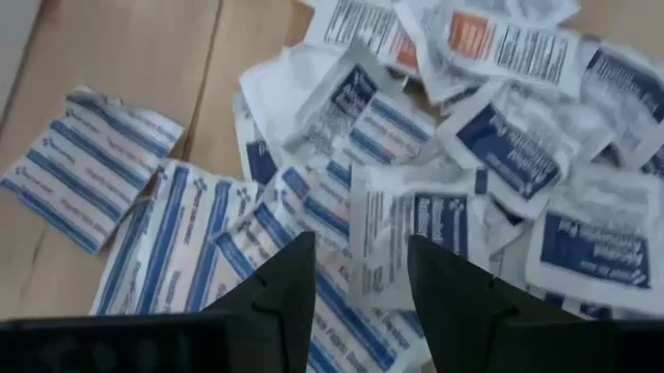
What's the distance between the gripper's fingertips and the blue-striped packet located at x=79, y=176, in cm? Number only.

12.8

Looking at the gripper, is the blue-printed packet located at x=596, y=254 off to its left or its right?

right

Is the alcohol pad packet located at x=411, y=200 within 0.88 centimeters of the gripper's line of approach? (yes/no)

No

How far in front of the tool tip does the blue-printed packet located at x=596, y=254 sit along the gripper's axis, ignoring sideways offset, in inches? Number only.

0.4

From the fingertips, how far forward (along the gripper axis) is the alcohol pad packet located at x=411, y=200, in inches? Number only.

1.0

